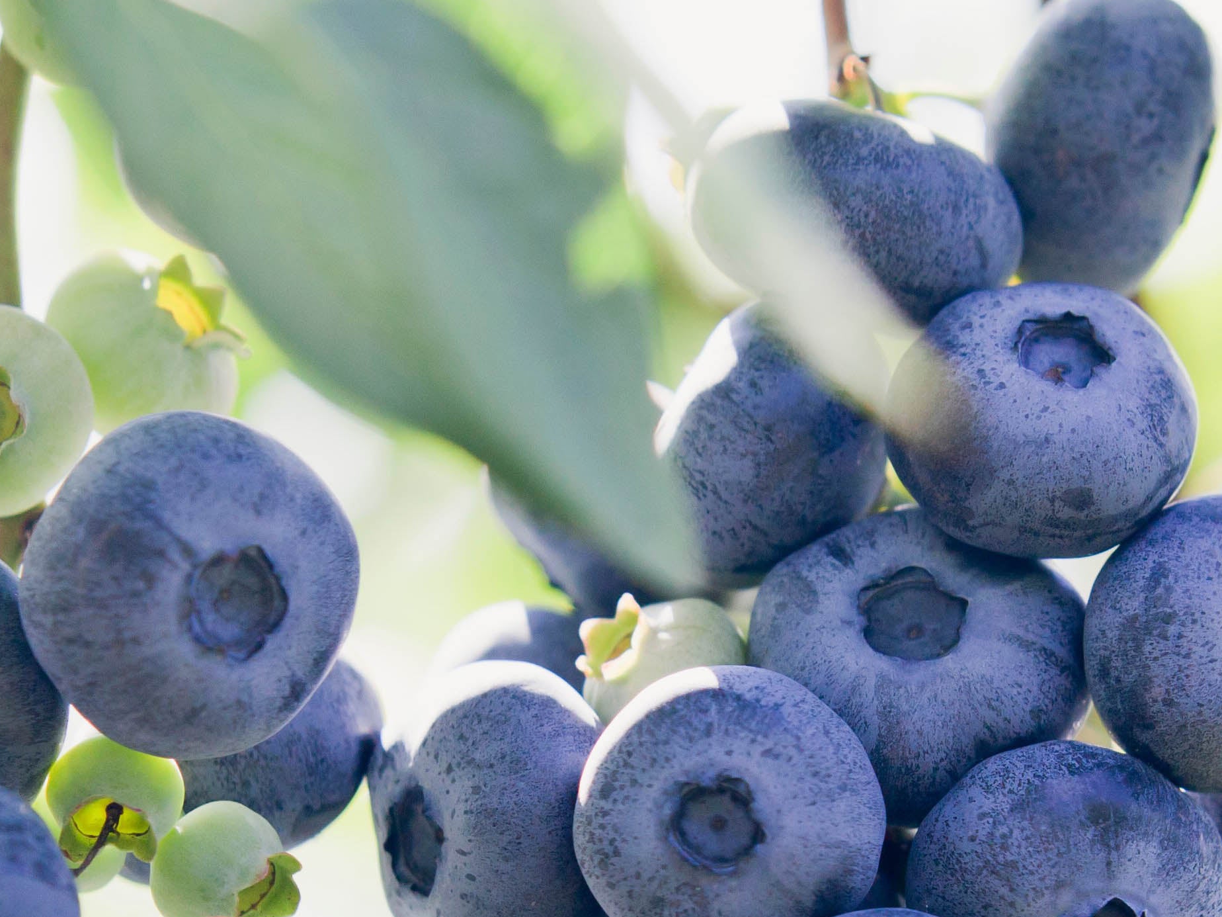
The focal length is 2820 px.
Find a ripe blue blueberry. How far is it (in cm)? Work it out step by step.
Position in the image: (190, 584)
Edges: (149, 752), (227, 419)
Size in pixels = √((227 - 149)² + (752 - 419)²) = 342 px
Physical size ≈ 1.6 cm
Depth = focal length × physical size / size in pixels = 2820 × 1.6 / 342 = 13.2 cm
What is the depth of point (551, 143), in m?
0.107
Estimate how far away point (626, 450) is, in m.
0.103
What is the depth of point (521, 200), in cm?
10.4
